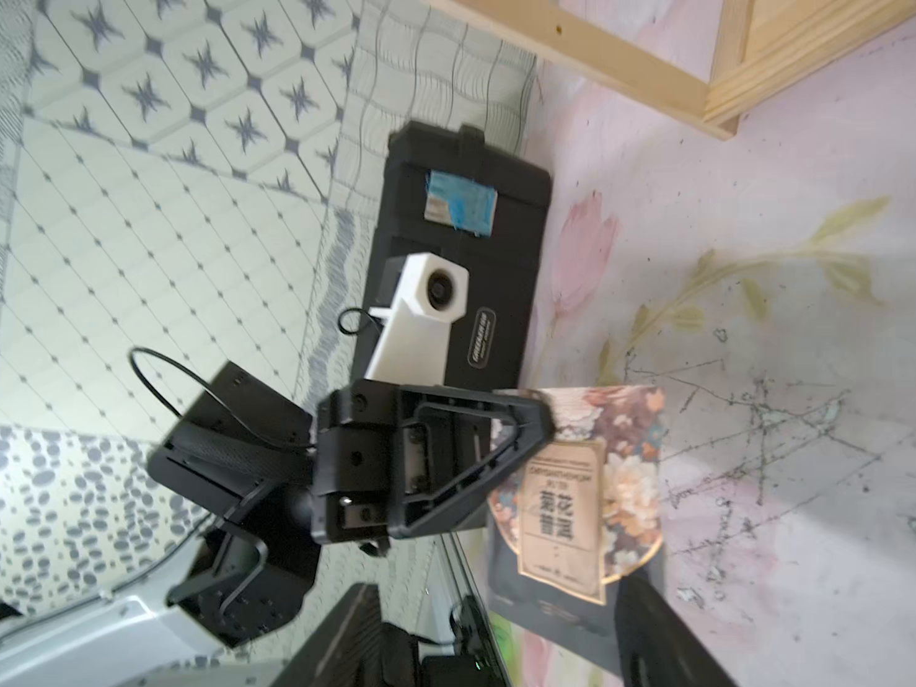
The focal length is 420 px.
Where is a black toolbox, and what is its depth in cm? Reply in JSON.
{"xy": [501, 259], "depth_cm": 44.9}
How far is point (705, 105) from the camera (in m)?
0.227
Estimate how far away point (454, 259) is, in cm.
42.9
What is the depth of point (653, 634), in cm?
7.5
